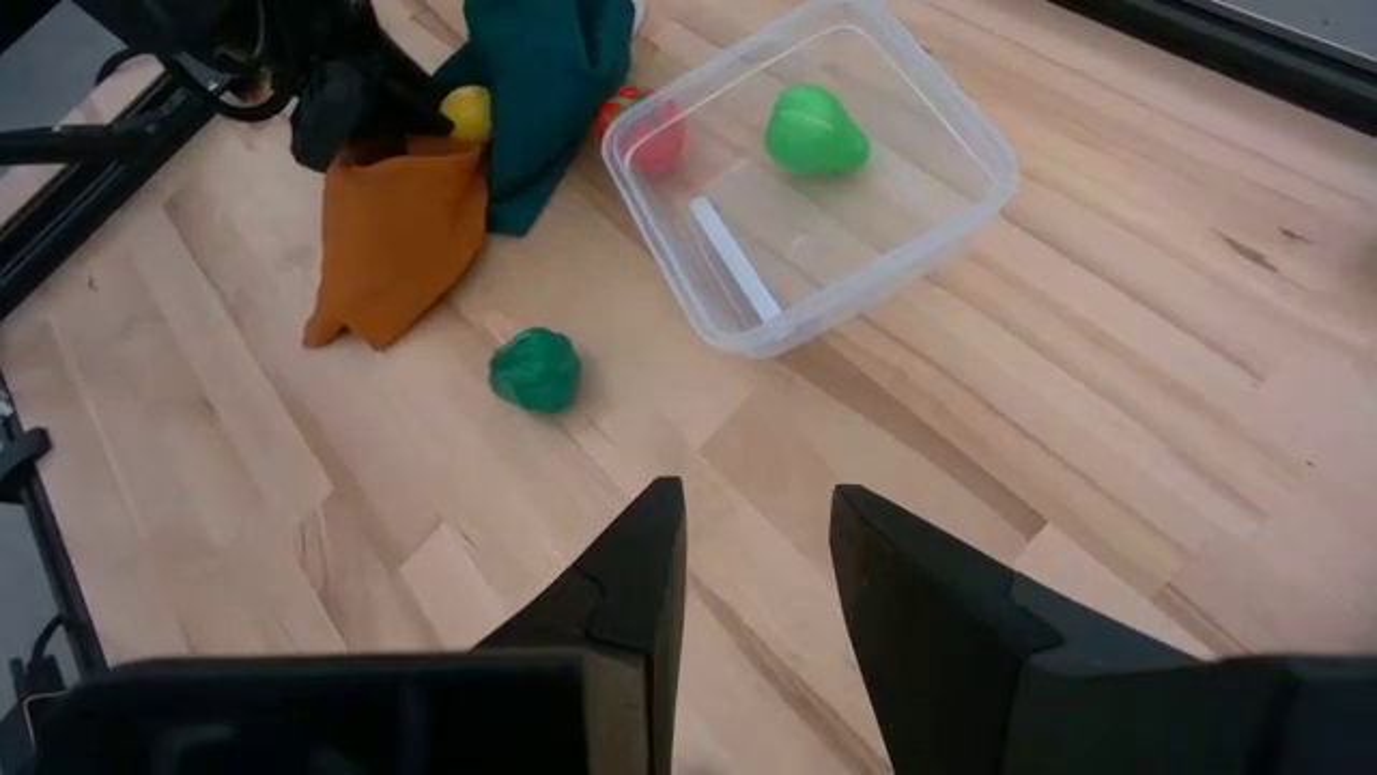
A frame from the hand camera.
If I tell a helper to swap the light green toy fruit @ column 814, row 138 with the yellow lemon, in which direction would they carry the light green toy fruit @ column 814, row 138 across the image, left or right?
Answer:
left
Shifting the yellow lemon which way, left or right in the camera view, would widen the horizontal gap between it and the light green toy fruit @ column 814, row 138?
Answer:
left
